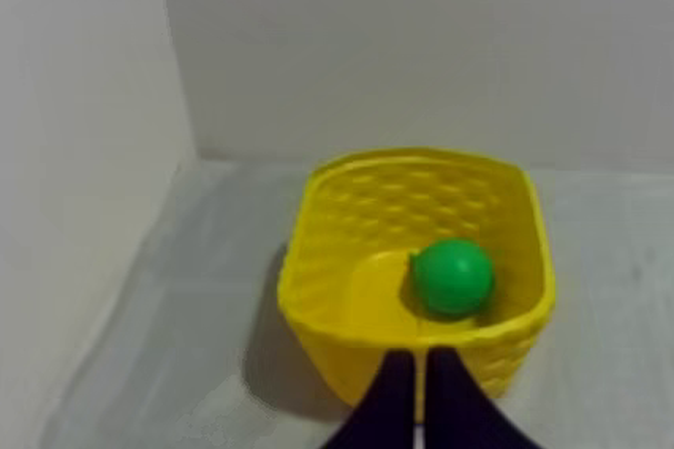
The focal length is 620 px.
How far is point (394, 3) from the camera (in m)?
0.622
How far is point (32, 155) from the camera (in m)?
0.421
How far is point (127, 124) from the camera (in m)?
0.576
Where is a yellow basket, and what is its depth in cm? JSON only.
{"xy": [394, 199], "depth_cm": 58.1}
